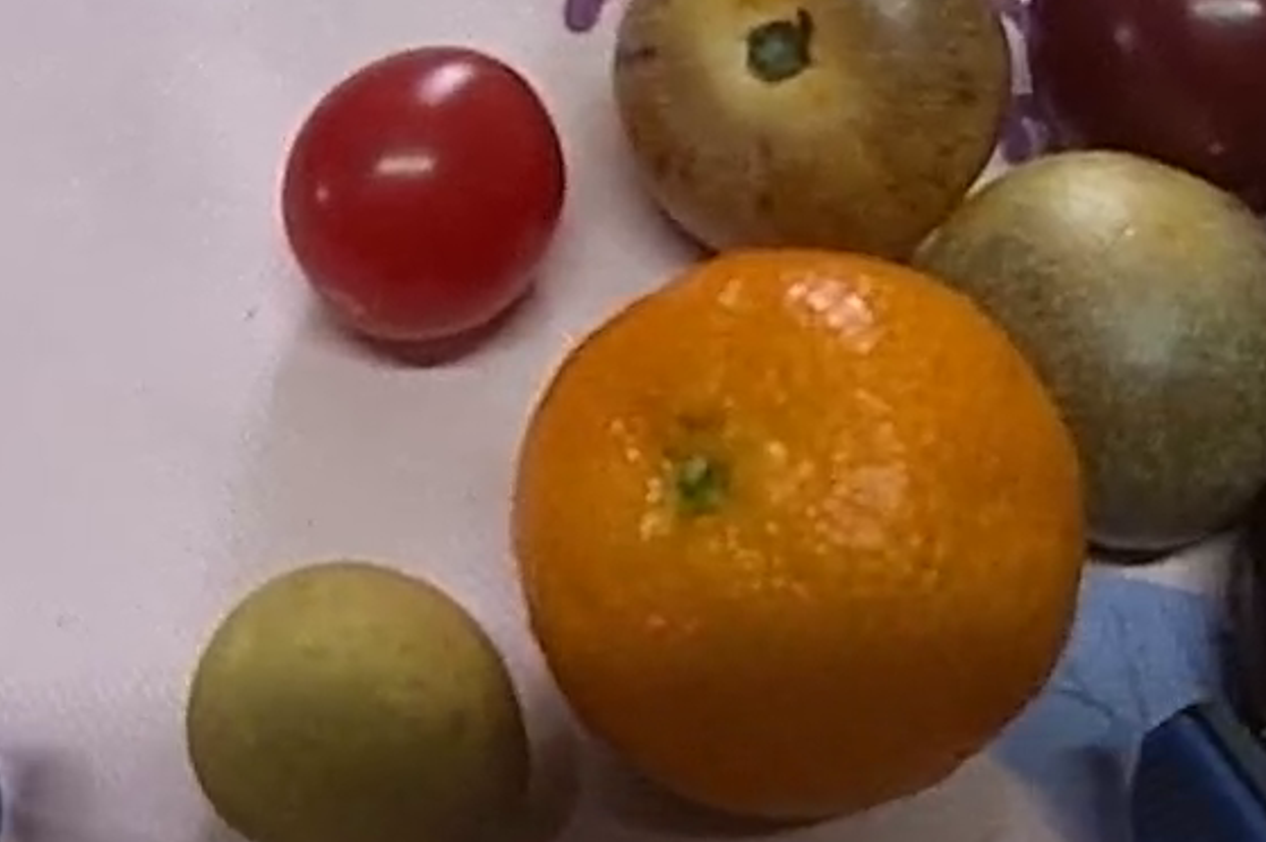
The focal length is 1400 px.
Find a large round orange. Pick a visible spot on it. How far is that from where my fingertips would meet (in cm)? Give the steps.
Where the fingertips would meet: at (557, 677), depth ≈ 13.1 cm
Large round orange: at (793, 499), depth ≈ 9.5 cm
Ahead = object depth - fingertip depth = 9.5 - 13.1 = -3.6 cm
Right of the fingertips ≈ 1.6 cm
Down from the fingertips ≈ -2.2 cm
Straight-line distance = sqrt(ahead^2 + right^2 + down^2) = sqrt((-3.6)^2 + 1.6^2 + (-2.2)^2) = 4.5 cm
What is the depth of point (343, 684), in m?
0.103
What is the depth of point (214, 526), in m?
0.135
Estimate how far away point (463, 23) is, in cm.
17.2
